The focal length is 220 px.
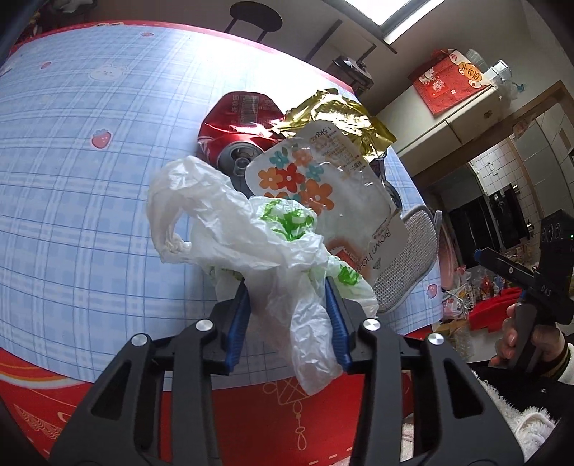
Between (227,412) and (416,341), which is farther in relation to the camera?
(227,412)

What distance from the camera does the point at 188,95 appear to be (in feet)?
0.779

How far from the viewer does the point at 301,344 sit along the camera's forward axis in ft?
0.286

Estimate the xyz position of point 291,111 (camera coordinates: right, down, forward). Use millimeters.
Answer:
(5, -139, 232)

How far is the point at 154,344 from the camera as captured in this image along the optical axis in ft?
0.210

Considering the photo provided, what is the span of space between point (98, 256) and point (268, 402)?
7.75 inches

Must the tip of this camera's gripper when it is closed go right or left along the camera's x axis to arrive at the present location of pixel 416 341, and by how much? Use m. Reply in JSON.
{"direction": "right", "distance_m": 0.052}

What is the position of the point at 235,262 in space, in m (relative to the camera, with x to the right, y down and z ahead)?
(-0.022, 0.014, 0.094)

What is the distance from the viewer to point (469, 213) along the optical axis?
2.376m

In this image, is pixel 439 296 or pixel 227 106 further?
pixel 439 296

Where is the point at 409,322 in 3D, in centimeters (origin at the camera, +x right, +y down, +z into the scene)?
(19.7, 14.9, 29.4)

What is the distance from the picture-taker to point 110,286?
0.430 feet

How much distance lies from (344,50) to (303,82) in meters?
1.182

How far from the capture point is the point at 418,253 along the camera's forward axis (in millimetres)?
241

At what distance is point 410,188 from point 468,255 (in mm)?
3154

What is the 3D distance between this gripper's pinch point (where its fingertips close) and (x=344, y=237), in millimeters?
89

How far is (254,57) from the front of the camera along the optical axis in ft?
1.183

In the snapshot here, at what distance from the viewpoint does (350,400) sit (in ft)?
0.647

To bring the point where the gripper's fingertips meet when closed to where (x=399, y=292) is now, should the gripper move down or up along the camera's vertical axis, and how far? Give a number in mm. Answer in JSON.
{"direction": "down", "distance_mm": 37}

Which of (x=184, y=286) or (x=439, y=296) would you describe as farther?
(x=439, y=296)

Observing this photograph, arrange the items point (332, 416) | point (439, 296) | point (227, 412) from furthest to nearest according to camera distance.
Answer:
1. point (439, 296)
2. point (332, 416)
3. point (227, 412)

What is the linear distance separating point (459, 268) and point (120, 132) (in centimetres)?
302.6

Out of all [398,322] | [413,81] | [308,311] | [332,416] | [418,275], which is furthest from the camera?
[413,81]

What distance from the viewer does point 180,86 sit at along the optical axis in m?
0.236

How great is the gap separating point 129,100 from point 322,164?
0.828 ft

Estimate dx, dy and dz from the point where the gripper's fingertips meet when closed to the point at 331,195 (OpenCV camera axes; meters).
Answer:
(0.041, -0.067, 0.068)
